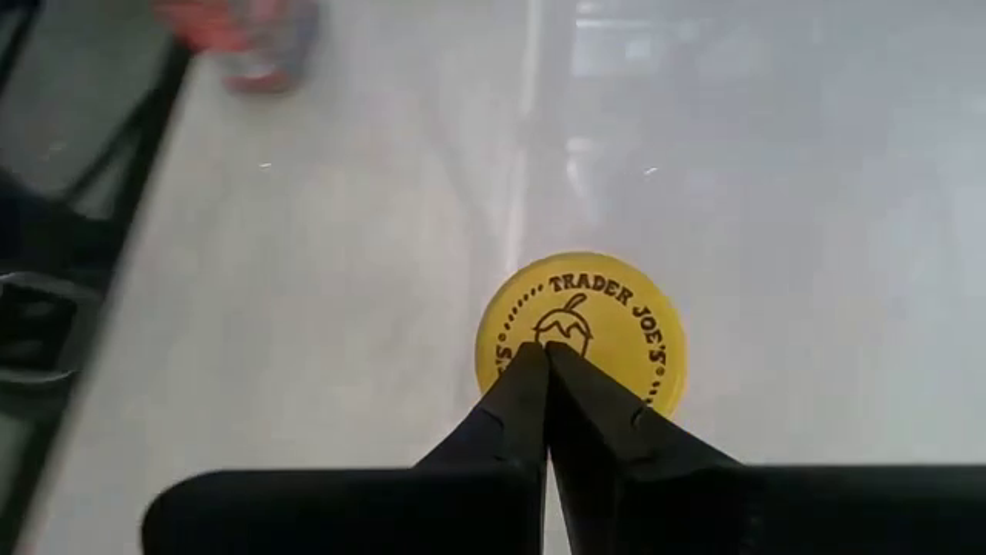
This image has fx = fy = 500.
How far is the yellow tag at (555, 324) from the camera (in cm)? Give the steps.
Physical size ≈ 4.2 cm
Opposite edges: (484, 315), (684, 341)
Apparent size = sqrt((684 - 484)^2 + (341 - 315)^2) = 202 px
Depth = focal length * physical size / apparent size = 500 * 4.2 / 202 = 10.4 cm
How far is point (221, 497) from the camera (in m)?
0.035
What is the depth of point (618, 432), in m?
0.066
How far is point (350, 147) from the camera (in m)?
0.263
